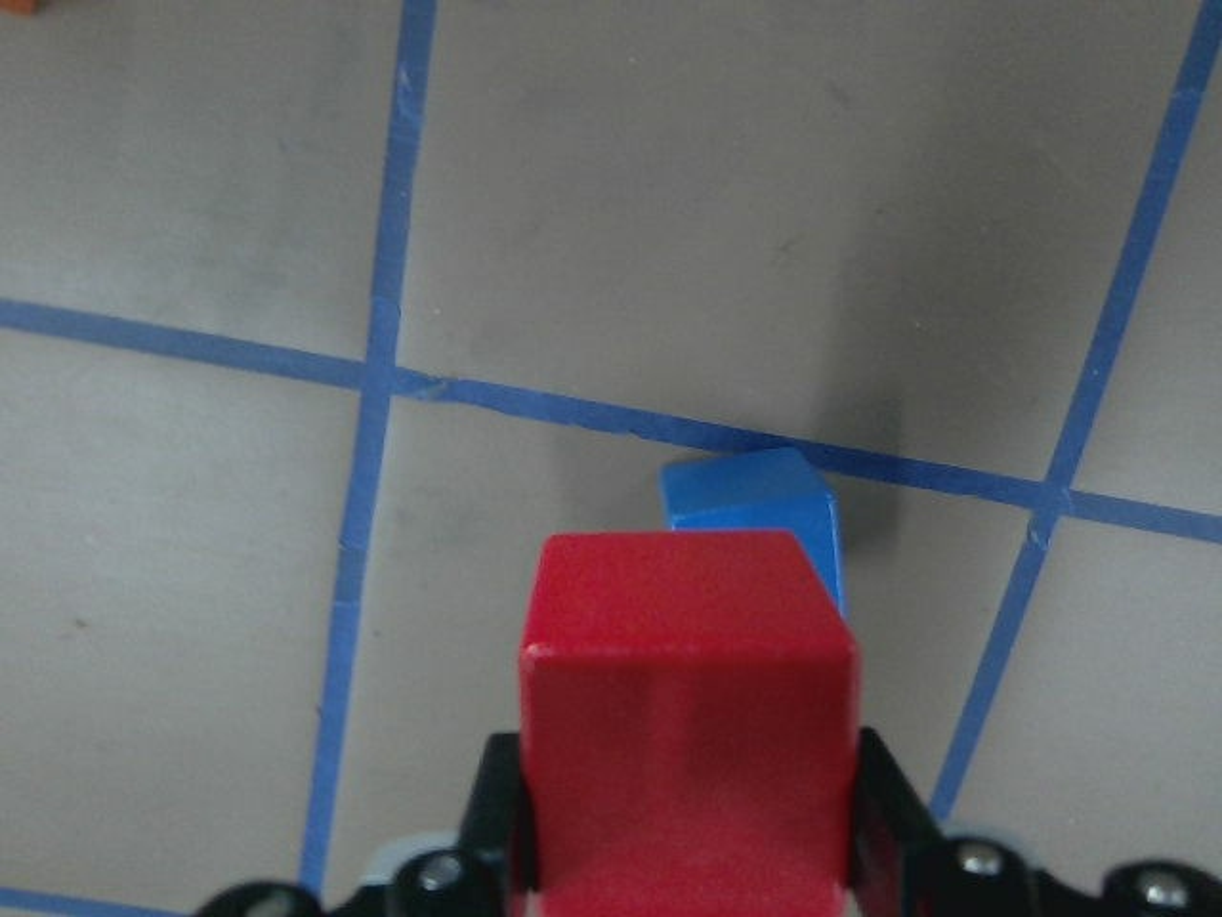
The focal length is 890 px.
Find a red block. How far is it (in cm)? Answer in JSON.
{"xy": [690, 660], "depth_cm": 13.0}
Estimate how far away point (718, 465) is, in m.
0.296
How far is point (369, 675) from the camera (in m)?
0.326
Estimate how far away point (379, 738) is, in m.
0.334
